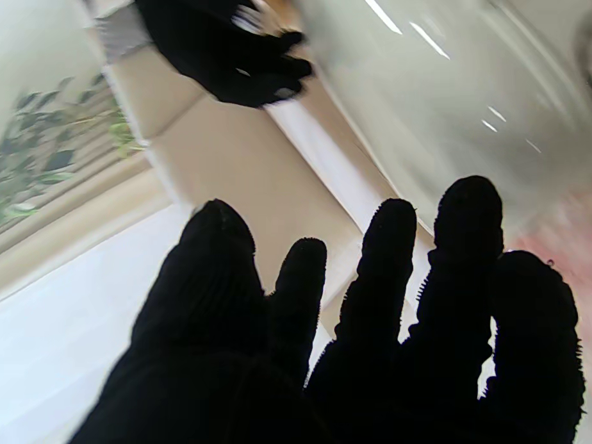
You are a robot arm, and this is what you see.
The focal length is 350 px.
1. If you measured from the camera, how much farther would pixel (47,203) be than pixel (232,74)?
0.371 m
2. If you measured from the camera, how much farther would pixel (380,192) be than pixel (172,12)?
0.297 m
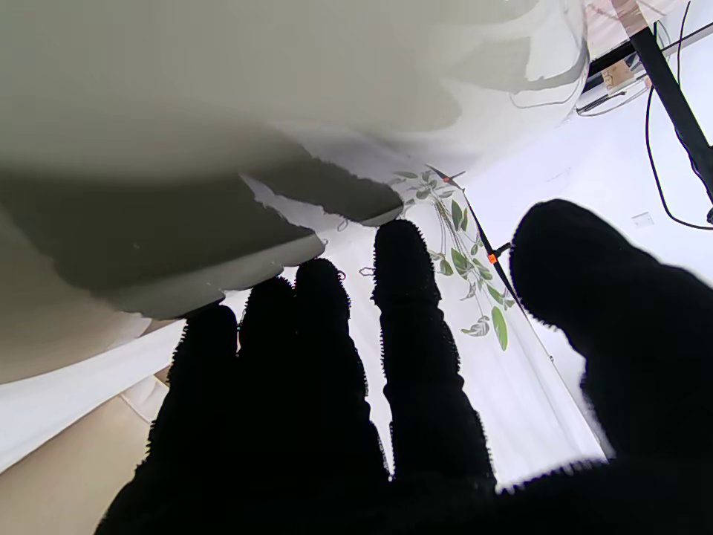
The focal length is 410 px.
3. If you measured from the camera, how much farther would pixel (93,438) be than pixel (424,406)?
0.204 m
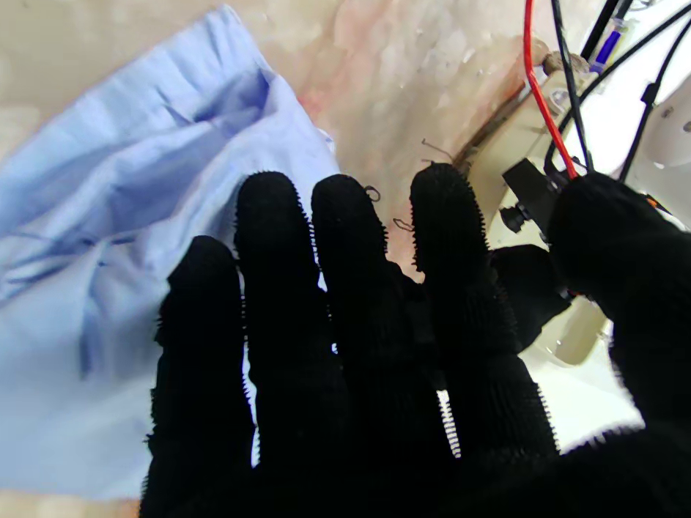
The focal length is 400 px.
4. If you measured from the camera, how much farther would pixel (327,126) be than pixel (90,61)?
0.094 m
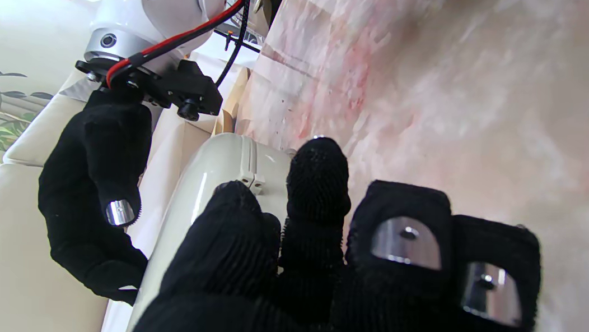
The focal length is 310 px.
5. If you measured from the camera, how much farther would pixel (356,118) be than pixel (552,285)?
0.149 m
